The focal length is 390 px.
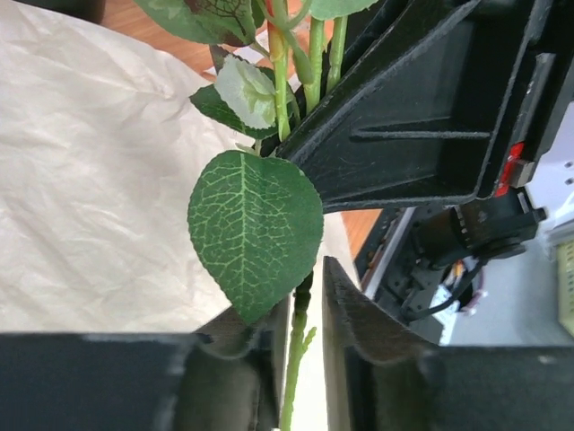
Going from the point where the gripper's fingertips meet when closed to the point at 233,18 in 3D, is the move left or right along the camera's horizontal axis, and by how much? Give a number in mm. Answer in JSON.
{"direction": "left", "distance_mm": 22}

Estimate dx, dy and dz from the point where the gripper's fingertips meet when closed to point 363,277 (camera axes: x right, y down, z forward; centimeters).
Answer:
(7.9, 5.2, 28.3)

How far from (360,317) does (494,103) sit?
3.29 inches

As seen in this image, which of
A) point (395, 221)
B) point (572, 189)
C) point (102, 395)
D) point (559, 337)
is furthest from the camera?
point (559, 337)

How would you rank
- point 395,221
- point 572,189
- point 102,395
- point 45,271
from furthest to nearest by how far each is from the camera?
point 395,221, point 572,189, point 45,271, point 102,395

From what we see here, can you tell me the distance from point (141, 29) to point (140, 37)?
0.036ft

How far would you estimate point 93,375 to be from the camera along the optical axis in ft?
0.108

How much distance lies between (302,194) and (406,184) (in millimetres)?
53

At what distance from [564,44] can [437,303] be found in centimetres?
40.3

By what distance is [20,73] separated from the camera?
1.032 feet

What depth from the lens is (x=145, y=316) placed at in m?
0.293

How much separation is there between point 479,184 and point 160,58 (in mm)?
323

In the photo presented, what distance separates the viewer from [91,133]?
325mm

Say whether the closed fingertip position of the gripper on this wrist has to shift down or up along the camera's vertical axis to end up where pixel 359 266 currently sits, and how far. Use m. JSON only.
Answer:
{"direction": "down", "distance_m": 0.038}

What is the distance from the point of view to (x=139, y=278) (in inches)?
11.84

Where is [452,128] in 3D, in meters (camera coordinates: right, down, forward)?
(0.055, -0.029, 0.126)

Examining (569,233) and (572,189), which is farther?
(569,233)

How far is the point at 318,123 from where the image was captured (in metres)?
0.109

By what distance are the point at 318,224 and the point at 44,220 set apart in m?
0.258

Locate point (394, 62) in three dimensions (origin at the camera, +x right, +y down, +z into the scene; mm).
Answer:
(30, -42, 105)

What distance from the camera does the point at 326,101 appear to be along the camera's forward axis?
0.368 ft

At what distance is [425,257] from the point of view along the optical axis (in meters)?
0.474

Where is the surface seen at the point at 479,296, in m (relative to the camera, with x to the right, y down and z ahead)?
(0.263, 0.111, 0.510)

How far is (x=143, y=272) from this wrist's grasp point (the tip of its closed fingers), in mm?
196

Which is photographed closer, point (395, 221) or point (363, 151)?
point (363, 151)

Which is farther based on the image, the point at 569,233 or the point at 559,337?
the point at 569,233

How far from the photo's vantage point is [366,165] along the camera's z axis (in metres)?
0.124
